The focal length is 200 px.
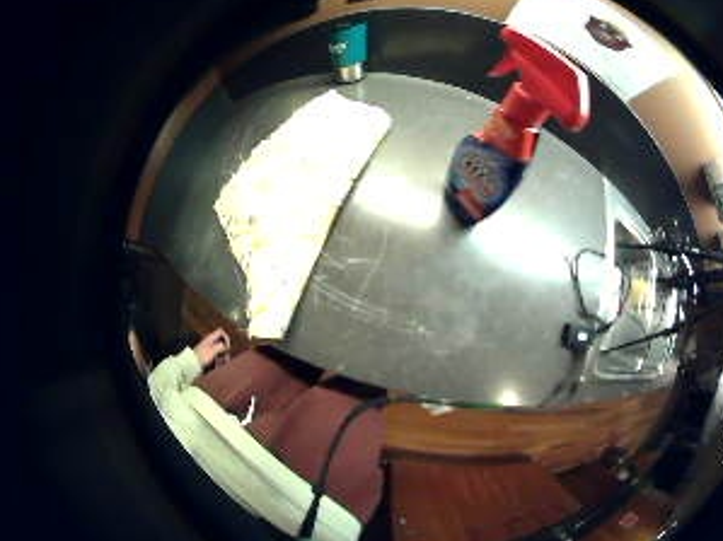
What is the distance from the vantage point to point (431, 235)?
0.259m

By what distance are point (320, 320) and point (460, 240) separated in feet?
0.752

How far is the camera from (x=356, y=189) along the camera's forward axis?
0.994 ft

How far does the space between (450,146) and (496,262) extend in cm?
21.9

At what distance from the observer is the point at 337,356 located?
10.52 inches

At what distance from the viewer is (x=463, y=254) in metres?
0.244

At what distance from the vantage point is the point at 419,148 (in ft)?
0.947

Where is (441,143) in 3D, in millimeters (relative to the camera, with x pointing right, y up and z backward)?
(120, 226, -281)

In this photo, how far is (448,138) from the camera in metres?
0.280

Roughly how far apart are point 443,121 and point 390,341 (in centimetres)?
39.9

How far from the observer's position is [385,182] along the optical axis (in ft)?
0.962

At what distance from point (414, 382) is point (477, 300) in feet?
0.471

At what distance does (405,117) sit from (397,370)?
1.450ft

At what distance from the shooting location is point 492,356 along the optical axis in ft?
0.696

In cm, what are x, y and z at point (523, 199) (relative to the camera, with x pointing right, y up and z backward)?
(25.2, 12.5, -23.2)

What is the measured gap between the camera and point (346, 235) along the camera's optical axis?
29.1 cm

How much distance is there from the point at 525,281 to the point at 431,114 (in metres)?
0.362

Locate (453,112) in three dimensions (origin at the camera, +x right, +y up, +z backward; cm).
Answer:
(15.1, 33.0, -29.0)
